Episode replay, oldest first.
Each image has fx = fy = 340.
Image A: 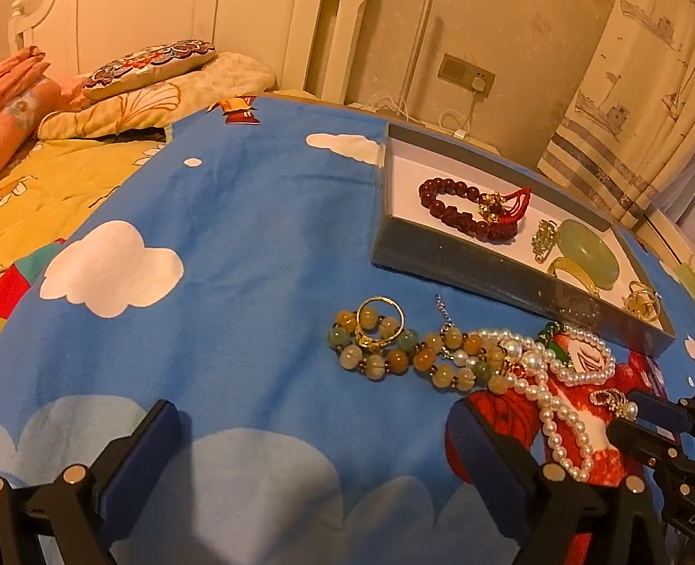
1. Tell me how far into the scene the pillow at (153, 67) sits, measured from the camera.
56.5 centimetres
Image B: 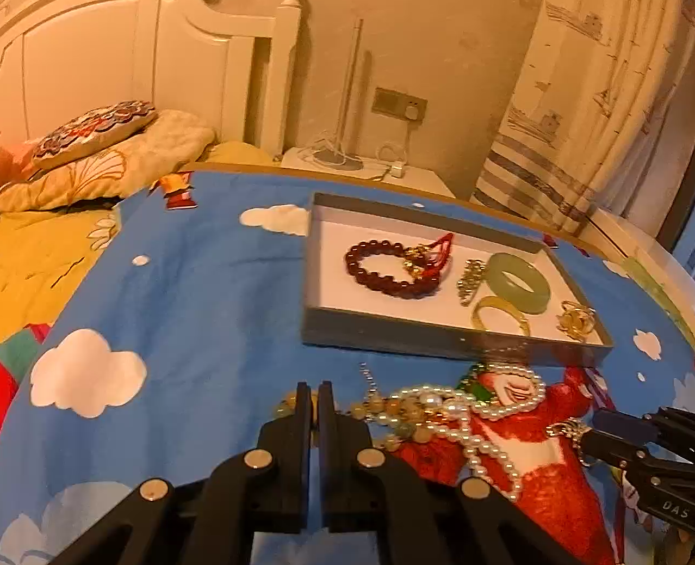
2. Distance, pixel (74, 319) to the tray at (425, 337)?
23.7 centimetres
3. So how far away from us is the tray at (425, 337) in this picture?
21.0 centimetres
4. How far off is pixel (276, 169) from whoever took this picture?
44.9 centimetres
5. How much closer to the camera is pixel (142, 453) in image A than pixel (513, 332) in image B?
19.4 centimetres
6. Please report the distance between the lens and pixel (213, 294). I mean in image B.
22.6 centimetres
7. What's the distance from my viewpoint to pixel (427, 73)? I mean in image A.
88.5 centimetres
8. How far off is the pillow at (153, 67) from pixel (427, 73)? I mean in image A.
77.2 centimetres
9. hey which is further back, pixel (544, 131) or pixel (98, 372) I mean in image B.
Pixel (544, 131)
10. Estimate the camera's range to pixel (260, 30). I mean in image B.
74.6 centimetres
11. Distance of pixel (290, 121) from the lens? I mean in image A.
31.3 centimetres
